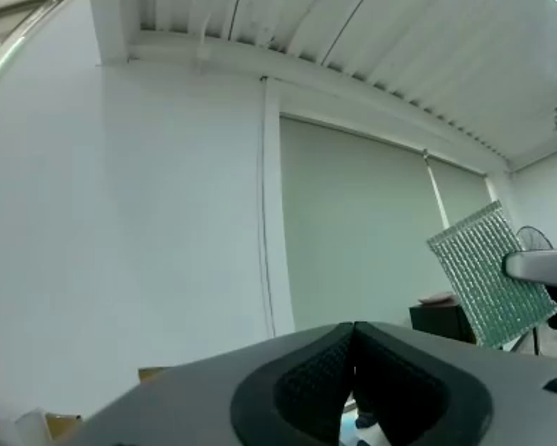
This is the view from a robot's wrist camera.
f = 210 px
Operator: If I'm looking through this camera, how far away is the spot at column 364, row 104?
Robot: The camera sees the spot at column 364, row 104 at a depth of 1.582 meters.
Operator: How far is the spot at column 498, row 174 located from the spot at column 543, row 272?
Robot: A straight line from the spot at column 498, row 174 to the spot at column 543, row 272 would be 4.324 meters long.
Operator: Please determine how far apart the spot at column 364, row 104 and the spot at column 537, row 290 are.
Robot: The direct distance between the spot at column 364, row 104 and the spot at column 537, row 290 works out to 1.911 meters.
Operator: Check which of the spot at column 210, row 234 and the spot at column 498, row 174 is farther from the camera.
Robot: From the camera's viewpoint, the farther of the spot at column 210, row 234 and the spot at column 498, row 174 is the spot at column 498, row 174.
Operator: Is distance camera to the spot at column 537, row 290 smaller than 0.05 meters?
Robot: no
